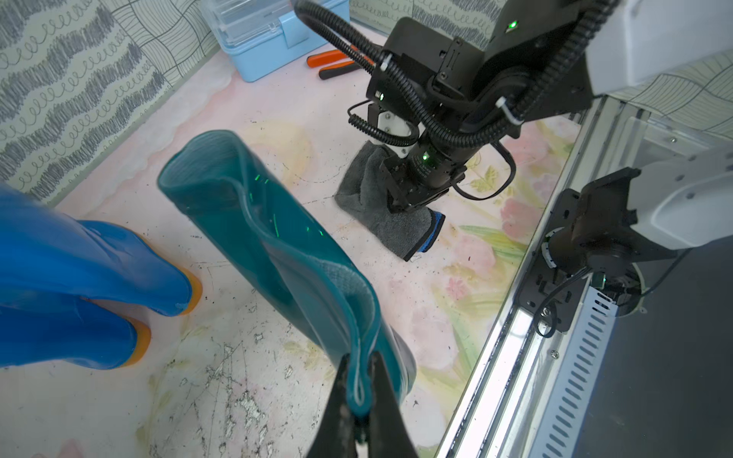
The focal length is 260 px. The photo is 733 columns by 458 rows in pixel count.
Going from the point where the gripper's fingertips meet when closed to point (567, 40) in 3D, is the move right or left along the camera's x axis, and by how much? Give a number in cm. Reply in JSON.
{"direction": "right", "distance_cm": 11.4}

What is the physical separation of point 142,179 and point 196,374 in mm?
340

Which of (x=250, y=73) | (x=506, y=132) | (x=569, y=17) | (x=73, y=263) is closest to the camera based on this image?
(x=569, y=17)

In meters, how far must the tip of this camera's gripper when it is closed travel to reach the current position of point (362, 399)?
0.023

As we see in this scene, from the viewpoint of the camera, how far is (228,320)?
0.378 m

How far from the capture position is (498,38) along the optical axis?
0.174 meters

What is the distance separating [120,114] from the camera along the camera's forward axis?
49.3cm

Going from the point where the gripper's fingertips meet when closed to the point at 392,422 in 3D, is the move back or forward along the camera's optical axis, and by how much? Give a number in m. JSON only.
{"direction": "back", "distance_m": 0.030}

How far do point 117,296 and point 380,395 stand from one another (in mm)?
323

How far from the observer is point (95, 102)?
0.456 m

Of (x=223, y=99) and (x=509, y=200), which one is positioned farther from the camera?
(x=223, y=99)

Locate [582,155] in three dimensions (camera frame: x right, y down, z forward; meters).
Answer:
(0.369, -0.105, 0.428)

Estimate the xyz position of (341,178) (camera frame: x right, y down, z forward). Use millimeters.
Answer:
(-34, -72, 443)

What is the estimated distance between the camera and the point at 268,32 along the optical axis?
0.469m

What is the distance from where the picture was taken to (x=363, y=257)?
0.395 m

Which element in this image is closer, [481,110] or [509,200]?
[481,110]

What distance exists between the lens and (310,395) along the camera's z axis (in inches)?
13.37

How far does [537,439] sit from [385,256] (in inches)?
10.79

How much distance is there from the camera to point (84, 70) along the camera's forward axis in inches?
16.80

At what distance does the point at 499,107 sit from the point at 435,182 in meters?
0.119

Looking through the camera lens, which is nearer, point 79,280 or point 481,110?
point 481,110

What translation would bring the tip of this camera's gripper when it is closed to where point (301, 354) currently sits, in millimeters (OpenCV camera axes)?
(-84, 121, 262)

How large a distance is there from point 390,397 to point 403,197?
26.7 cm

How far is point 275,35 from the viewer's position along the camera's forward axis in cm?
47.4

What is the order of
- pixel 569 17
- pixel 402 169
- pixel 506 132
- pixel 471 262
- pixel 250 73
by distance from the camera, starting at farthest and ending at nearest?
pixel 250 73 > pixel 471 262 > pixel 402 169 > pixel 506 132 > pixel 569 17

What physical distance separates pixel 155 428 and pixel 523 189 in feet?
2.038

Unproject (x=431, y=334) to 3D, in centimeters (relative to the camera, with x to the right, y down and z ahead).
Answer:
(9.7, 14.4, 35.5)
